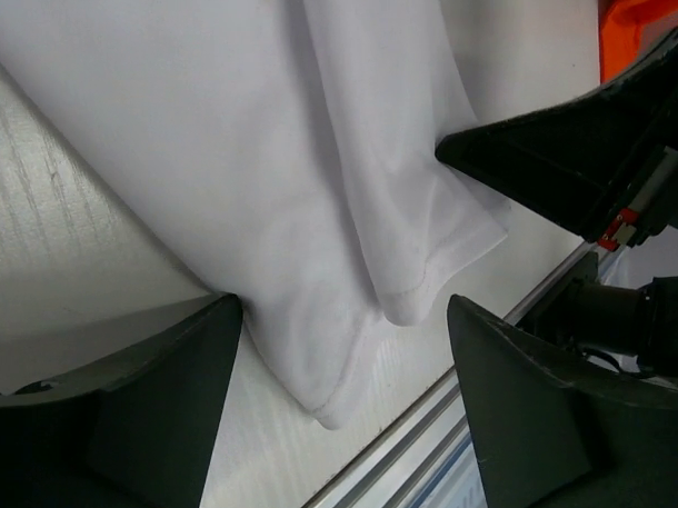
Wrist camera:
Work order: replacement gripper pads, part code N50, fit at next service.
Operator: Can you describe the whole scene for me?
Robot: A piece of white fabric lies folded on a pale tabletop, seen close up from a gripper-mounted camera. Two dark gripper fingers reach in from the bottom corners, while another black gripper-like part touches the fabric from the right. A bit of bright orange shows in the top right corner, and metallic-looking strips run along the table's edge at the lower right.
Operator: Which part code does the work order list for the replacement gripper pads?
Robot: The work order lists part code N50.
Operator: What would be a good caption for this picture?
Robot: Black grippers close in on a folded white cloth at the edge of a pale table.
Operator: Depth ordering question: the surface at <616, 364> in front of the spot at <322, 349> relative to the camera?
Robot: No.
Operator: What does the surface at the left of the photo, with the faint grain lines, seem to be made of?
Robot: It looks like pale wood or a wood-effect laminate.
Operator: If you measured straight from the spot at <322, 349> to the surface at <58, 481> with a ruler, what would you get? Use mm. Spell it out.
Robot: One hundred twenty-three millimetres.
